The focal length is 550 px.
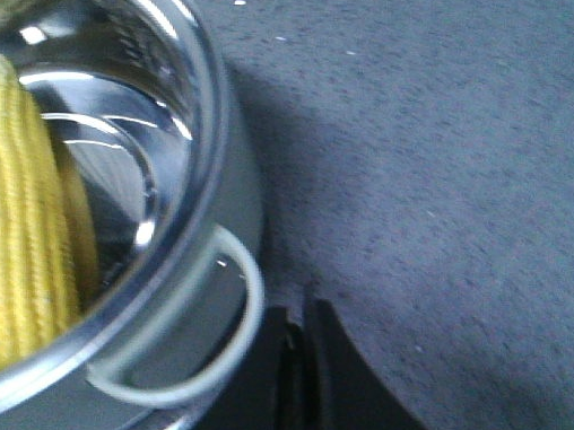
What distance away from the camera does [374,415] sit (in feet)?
0.247

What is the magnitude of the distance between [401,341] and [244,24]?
248 mm

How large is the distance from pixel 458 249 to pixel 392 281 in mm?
45

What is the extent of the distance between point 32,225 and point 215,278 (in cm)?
9.5

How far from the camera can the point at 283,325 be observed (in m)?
0.103

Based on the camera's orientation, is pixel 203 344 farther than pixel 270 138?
No

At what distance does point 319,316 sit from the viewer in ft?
0.352

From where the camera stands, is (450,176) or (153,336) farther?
(450,176)

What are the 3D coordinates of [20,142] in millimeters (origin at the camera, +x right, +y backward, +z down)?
(-130, -273, -35)

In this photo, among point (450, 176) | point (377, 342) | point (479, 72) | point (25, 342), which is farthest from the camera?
point (479, 72)

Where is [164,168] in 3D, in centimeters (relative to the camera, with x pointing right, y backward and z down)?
(-7.3, -33.0, -2.8)

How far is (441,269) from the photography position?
0.329 m

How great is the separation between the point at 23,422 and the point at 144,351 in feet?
0.156

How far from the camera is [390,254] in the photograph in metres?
0.334

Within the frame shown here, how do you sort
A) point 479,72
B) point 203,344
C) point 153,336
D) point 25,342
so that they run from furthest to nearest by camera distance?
1. point 479,72
2. point 203,344
3. point 25,342
4. point 153,336

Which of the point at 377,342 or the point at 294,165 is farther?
the point at 294,165

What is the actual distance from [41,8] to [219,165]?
0.159 metres

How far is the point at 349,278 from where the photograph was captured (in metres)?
0.329

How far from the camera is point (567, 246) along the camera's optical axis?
0.332 meters

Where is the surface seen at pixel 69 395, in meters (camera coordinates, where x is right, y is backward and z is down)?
(-0.076, -0.198, 0.063)

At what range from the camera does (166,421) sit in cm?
30.3

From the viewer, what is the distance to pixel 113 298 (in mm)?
188

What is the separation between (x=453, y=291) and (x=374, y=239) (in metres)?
0.054
